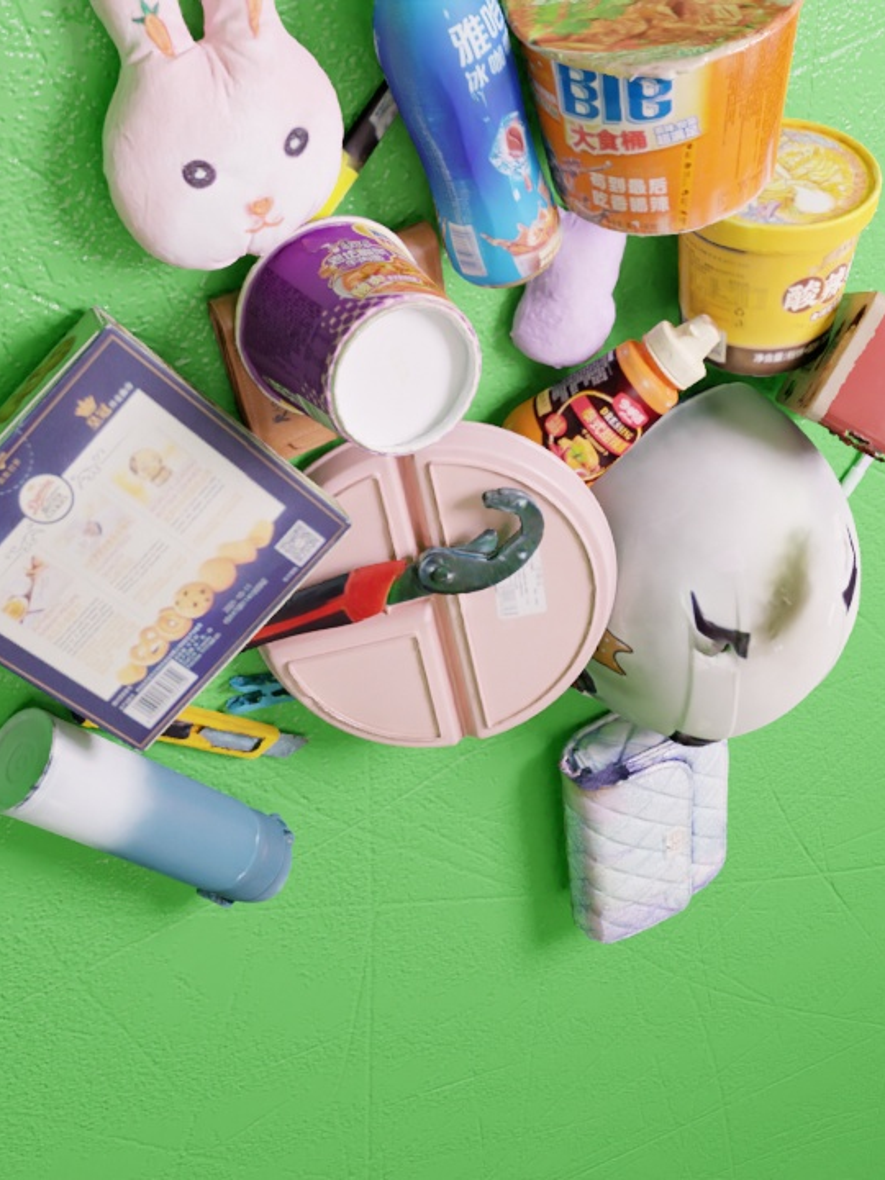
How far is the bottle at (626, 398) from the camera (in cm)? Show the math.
Edge pixels: (557, 456), (706, 315)
Actual size ≈ 12.3 cm
Size in pixels = √((706 - 557)² + (456 - 315)²) = 205 px
Focal length ≈ 1500 px
Distance = focal length · actual size / size in pixels = 1500 · 12.3 / 205 = 90.0 cm
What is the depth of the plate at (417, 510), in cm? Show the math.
Edge pixels: (263, 646), (597, 646)
Actual size ≈ 20.3 cm
Size in pixels = 597 - 263 = 334 px
Distance = focal length · actual size / size in pixels = 1500 · 20.3 / 334 = 91.2 cm
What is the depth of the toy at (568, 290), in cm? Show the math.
Edge pixels: (599, 226), (544, 365)
Actual size ≈ 8.8 cm
Size in pixels = √((599 - 544)² + (365 - 226)²) = 149 px
Distance = focal length · actual size / size in pixels = 1500 · 8.8 / 149 = 88.6 cm
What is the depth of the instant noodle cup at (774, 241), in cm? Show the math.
Edge pixels: (826, 125), (722, 368)
Actual size ≈ 15.7 cm
Size in pixels = √((826 - 722)² + (368 - 125)²) = 264 px
Distance = focal length · actual size / size in pixels = 1500 · 15.7 / 264 = 89.2 cm
